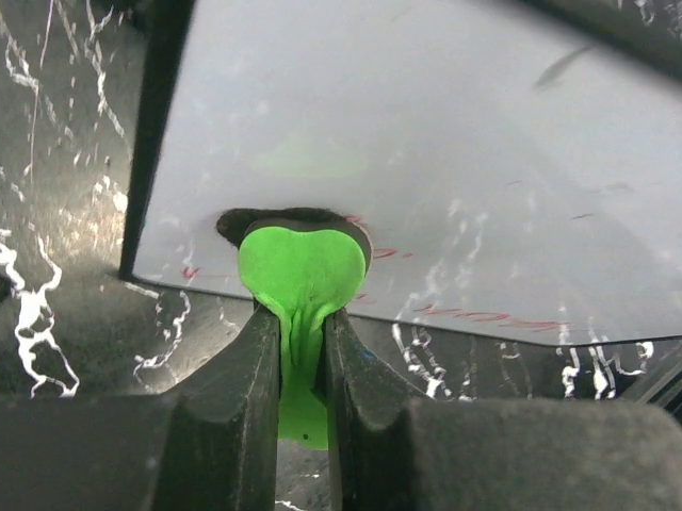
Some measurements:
what depth is point (231, 153) at
A) 10.4 in B) 2.2 in C) 3.7 in D) 6.2 in
Answer:
C
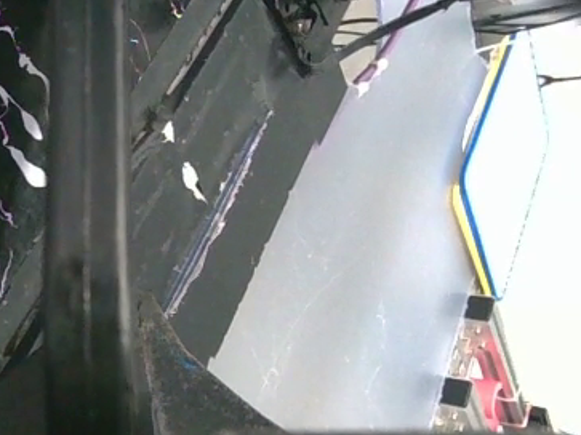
what depth is point (511, 247) at
A) 153.8 in B) 75.6 in C) 312.9 in D) 37.1 in
Answer:
D
